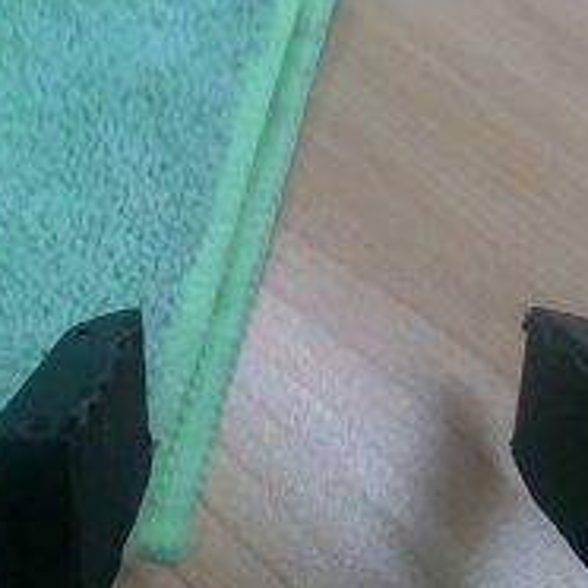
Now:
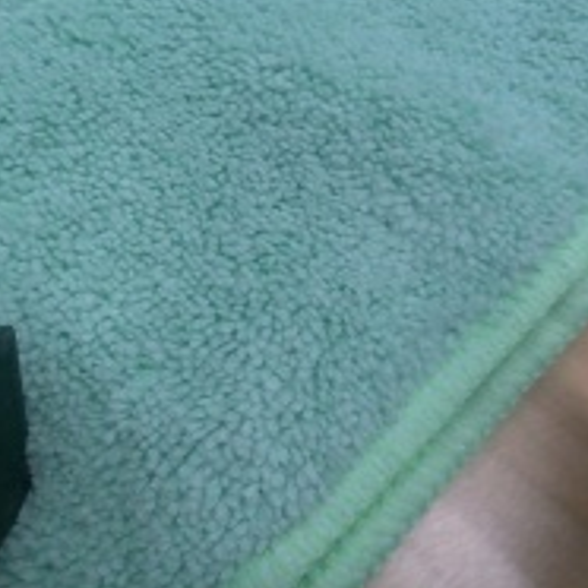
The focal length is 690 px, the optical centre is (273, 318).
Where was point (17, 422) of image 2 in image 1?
on the gripper
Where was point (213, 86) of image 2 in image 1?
out of view
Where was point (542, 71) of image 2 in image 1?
out of view
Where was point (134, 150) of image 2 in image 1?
out of view
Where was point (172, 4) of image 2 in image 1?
out of view
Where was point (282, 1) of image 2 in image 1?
out of view
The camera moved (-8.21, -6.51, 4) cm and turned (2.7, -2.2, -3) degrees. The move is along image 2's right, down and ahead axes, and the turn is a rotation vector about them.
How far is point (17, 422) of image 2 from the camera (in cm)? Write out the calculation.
Match in image 1: it moves with the camera, so can't triangulate
Depth ~ 8.3 cm
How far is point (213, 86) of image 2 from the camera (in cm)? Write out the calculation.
Match in image 1: out of view, so can't triangulate
Depth ~ 11.3 cm
